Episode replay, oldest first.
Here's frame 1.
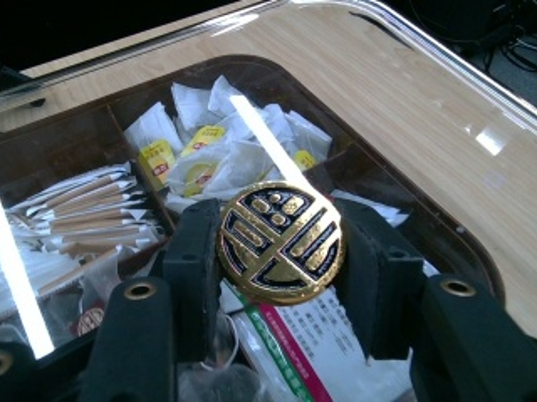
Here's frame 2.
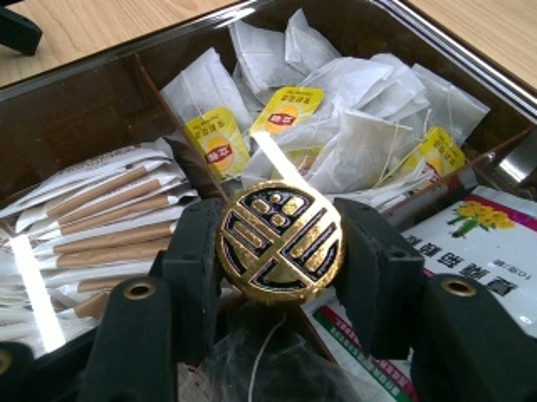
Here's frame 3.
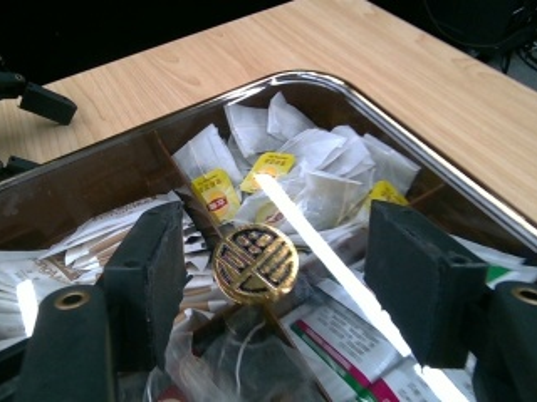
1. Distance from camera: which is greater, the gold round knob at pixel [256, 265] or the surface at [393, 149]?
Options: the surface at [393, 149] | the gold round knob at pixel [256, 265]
the surface at [393, 149]
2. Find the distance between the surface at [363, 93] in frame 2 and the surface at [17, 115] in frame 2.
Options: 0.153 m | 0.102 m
0.153 m
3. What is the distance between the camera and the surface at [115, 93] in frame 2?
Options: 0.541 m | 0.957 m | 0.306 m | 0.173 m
0.173 m
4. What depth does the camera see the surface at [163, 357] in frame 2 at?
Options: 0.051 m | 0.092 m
0.051 m
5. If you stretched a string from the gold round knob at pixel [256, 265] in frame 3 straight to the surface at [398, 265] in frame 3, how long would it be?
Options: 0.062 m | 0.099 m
0.062 m
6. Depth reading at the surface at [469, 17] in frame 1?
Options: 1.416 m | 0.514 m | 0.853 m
1.416 m
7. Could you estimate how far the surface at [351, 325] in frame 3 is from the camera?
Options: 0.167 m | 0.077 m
0.167 m
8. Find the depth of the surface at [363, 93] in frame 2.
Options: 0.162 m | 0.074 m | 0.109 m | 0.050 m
0.162 m
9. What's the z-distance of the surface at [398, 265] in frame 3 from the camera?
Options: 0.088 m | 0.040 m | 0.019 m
0.088 m
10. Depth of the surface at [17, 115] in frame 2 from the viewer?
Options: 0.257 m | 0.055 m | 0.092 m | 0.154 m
0.154 m
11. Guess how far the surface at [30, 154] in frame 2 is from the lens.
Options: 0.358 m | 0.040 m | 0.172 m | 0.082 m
0.172 m
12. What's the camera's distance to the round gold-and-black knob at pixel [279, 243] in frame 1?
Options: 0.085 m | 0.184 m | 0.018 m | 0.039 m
0.085 m
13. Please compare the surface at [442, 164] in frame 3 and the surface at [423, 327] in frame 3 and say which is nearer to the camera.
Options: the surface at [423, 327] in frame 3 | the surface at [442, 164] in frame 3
the surface at [423, 327] in frame 3
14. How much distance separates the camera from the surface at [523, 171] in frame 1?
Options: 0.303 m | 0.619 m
0.303 m
